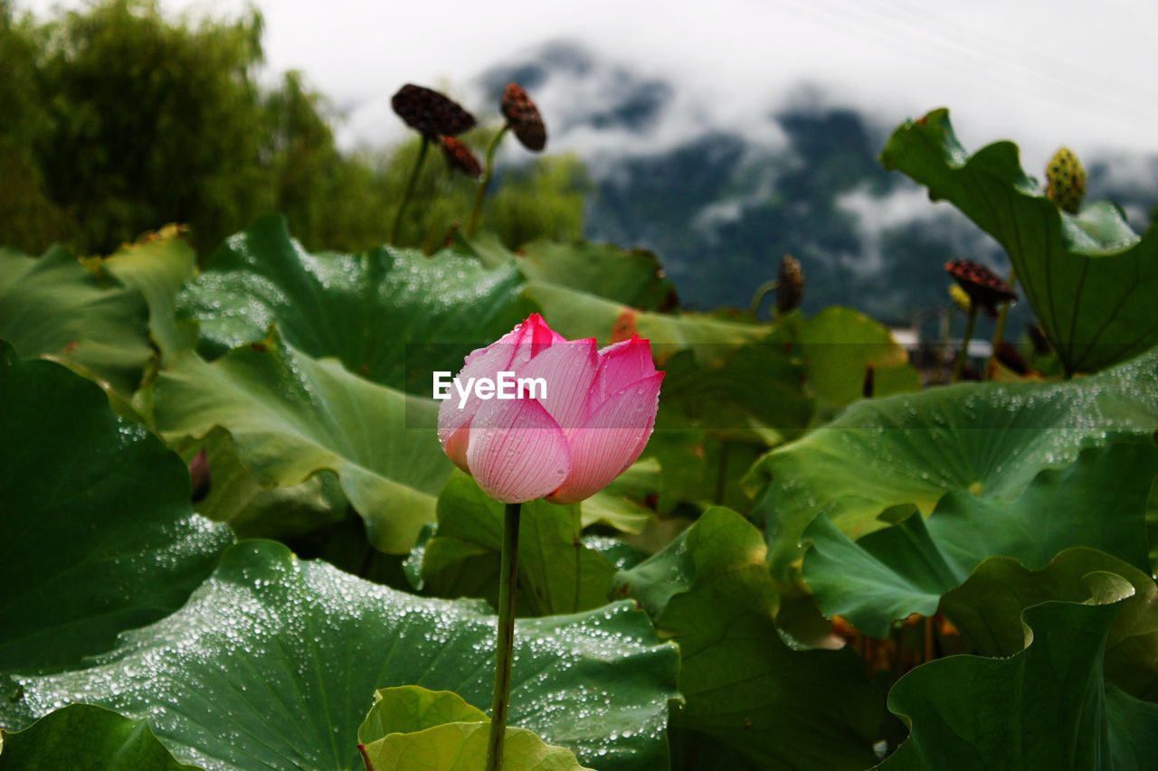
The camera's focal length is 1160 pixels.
| length of the brown seed pod near (x=431, y=111) | 10.5 cm |
| the pink lotus flower width, estimated | 11.7 cm |
| larger camera distance the pink lotus flower or the brown seed pod near (x=431, y=111) | the brown seed pod |
